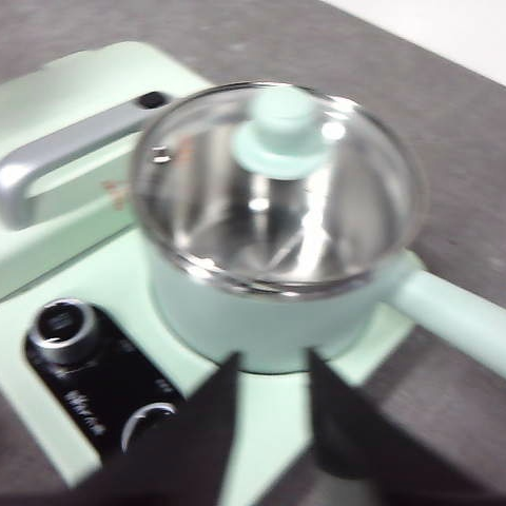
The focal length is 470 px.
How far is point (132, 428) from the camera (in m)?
0.234
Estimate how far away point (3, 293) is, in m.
0.289
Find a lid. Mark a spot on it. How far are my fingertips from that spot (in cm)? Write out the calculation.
Where the fingertips would meet: at (275, 365), depth ≈ 12.3 cm
Lid: at (274, 190), depth ≈ 24.3 cm
Ahead = object depth - fingertip depth = 24.3 - 12.3 = 12.0 cm
Right of the fingertips ≈ 0.0 cm
Down from the fingertips ≈ -6.1 cm
Total distance = √(ahead² + right² + down²) = √(12.0² + 0.0² + (-6.1)²) = 13.5 cm
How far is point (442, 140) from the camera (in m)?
0.529
